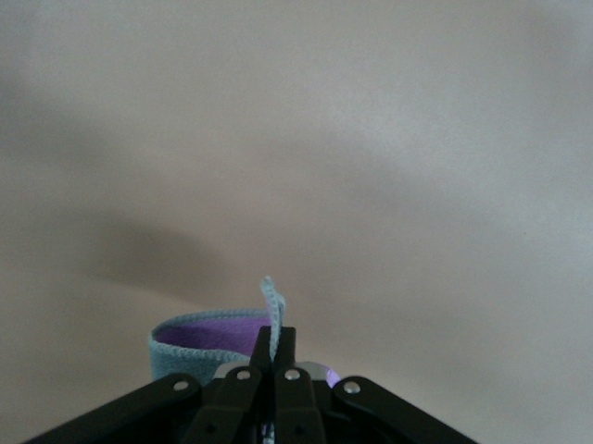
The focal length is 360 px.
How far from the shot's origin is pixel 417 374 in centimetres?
55.5

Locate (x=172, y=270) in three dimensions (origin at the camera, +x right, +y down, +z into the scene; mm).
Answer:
(-143, 51, 406)

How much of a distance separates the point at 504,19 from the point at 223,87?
299mm

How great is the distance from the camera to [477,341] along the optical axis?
55.5 centimetres

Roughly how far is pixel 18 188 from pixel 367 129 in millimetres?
351

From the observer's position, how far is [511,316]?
21.58 inches

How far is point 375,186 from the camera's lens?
417 millimetres

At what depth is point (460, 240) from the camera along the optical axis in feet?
1.551

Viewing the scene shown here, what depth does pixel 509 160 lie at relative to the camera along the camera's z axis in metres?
0.440

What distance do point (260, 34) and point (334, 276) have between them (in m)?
0.282

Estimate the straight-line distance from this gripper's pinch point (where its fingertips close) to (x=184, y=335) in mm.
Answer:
68

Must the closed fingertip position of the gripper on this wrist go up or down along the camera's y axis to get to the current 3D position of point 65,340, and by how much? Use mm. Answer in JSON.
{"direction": "down", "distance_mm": 71}

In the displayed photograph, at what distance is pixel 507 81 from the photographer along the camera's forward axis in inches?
15.70

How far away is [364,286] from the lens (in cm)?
47.0

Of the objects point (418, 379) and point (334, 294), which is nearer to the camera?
point (334, 294)

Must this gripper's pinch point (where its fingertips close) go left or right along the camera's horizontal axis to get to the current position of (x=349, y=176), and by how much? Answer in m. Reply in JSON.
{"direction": "right", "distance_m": 0.067}

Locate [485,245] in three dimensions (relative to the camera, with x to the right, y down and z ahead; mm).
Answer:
(254, 27, 485)

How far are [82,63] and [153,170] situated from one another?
0.353 feet

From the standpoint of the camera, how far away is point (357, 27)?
0.345m

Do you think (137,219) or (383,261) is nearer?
(137,219)

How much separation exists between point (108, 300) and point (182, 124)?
0.217 meters

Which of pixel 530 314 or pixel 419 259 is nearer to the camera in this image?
pixel 419 259

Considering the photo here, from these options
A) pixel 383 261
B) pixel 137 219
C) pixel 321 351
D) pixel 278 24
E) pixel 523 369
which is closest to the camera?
pixel 278 24

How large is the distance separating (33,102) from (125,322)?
24.8 cm

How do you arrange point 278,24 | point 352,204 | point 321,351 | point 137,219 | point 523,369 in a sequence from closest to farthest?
point 278,24
point 137,219
point 352,204
point 321,351
point 523,369

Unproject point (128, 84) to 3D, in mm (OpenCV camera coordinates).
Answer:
(-155, -129, 323)

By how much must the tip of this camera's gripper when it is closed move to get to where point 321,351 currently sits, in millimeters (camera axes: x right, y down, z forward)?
(40, 112, 332)
